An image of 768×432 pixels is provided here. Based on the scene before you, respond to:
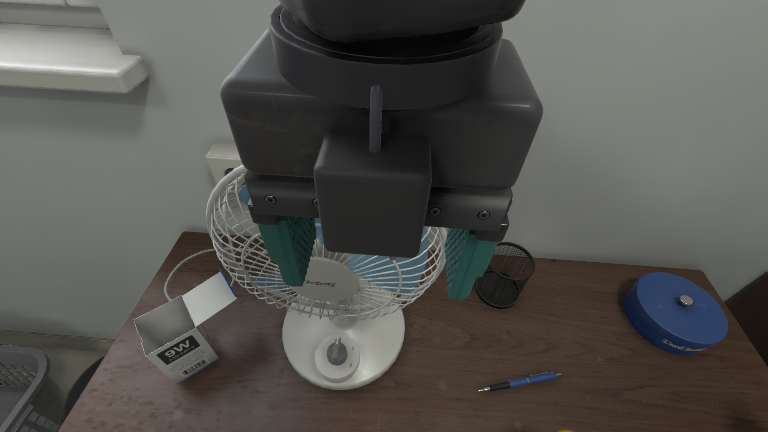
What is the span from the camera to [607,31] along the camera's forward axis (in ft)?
1.430

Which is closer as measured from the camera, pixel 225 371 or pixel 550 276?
pixel 225 371

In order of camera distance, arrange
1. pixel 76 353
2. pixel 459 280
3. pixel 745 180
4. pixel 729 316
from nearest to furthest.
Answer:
pixel 459 280 → pixel 745 180 → pixel 729 316 → pixel 76 353

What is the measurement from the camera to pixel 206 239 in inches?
29.36

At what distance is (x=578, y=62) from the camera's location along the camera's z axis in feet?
1.524

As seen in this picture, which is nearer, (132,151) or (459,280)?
(459,280)

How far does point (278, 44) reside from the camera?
95 millimetres

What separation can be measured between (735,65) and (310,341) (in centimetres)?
70.6

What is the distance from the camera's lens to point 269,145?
11.2cm

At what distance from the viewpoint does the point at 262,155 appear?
4.53 inches

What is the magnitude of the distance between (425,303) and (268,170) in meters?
0.578

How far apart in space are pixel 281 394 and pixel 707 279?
0.845 meters

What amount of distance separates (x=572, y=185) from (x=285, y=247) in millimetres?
587

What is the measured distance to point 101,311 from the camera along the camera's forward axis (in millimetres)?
1093

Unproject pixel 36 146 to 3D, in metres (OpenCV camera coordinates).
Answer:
(-0.624, -0.125, 0.633)

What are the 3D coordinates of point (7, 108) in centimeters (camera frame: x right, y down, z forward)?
(-61.9, -17.7, 57.9)

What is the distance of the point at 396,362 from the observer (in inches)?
22.80

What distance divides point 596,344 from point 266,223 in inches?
26.05

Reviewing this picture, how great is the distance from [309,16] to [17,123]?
809 millimetres

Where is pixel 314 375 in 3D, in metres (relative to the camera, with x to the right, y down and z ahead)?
(-0.107, 0.246, 0.545)

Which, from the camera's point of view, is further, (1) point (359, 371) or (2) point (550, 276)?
(2) point (550, 276)

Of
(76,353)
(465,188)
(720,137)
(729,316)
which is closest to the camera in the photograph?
(465,188)

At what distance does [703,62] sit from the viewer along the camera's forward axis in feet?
1.489
